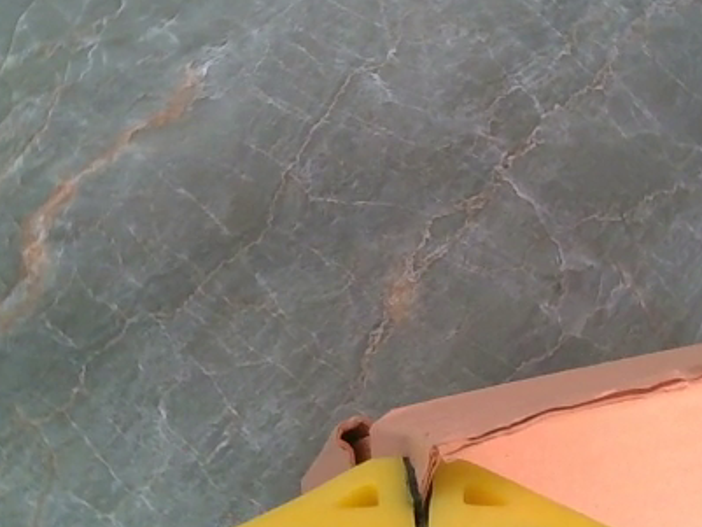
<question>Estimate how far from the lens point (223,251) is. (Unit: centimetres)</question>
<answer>approx. 22 cm</answer>
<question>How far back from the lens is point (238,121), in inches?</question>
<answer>approx. 9 in</answer>
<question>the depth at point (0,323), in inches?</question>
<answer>approx. 8 in</answer>
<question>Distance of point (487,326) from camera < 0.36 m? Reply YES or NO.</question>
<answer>YES</answer>
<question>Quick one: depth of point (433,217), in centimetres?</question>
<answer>approx. 24 cm</answer>
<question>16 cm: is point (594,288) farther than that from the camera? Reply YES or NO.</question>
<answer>YES</answer>
